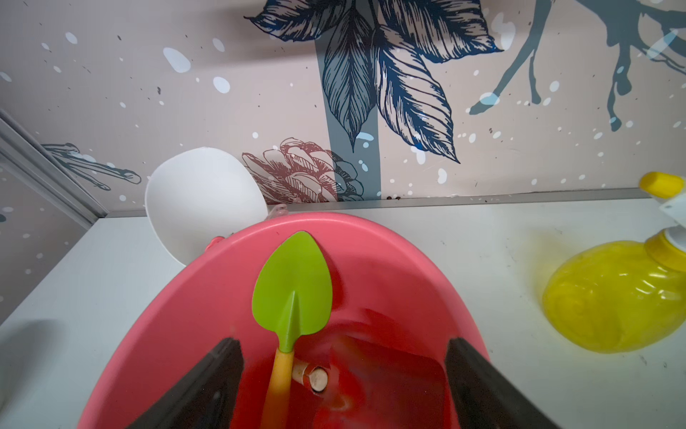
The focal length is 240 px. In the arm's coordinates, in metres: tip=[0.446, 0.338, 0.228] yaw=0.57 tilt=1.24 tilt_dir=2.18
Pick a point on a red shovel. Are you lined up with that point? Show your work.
Red shovel: pixel (386, 371)
Spot straight below the gripper: (359, 398)
Error right in the image ≈ 0.019 m
Error up in the image ≈ 0.013 m
Image right, in the arm's axes = (cos(yaw), sin(yaw)) = (cos(0.57), sin(0.57)) = (0.842, 0.540)
Image up, in the arm's axes = (-sin(yaw), cos(yaw)) = (-0.540, 0.842)
Move = error right × image right + error up × image up = 0.019 × (0.842, 0.540) + 0.013 × (-0.540, 0.842) = (0.009, 0.021) m
Target = tip + move = (0.446, 0.338) + (0.009, 0.021) = (0.455, 0.359) m
Length of the move = √(0.009² + 0.021²) = 0.023 m
Lined up (within 0.02 m)? 0.023 ≥ 0.02, so no
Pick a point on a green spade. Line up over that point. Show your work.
Green spade: pixel (294, 286)
Spot straight below the gripper: (359, 398)
Error right in the image ≈ -0.057 m
Error up in the image ≈ 0.077 m
Image right, in the arm's axes = (cos(yaw), sin(yaw)) = (cos(0.57), sin(0.57)) = (0.842, 0.540)
Image up, in the arm's axes = (-sin(yaw), cos(yaw)) = (-0.540, 0.842)
Move = error right × image right + error up × image up = -0.057 × (0.842, 0.540) + 0.077 × (-0.540, 0.842) = (-0.090, 0.034) m
Target = tip + move = (0.446, 0.338) + (-0.090, 0.034) = (0.356, 0.372) m
Length of the move = √((-0.090)² + 0.034²) = 0.096 m
Lined up already (within 0.02 m)? 0.096 ≥ 0.02, so no
